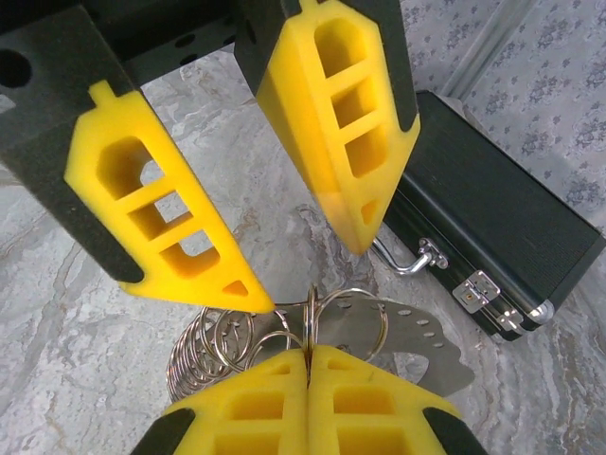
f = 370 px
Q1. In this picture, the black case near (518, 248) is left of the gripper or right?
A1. Right.

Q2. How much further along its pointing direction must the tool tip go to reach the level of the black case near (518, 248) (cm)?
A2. About 22.8 cm.

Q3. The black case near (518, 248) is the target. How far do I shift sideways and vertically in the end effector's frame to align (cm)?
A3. Right: 19.8 cm; down: 9.0 cm.

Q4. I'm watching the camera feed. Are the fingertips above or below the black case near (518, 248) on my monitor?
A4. Below.

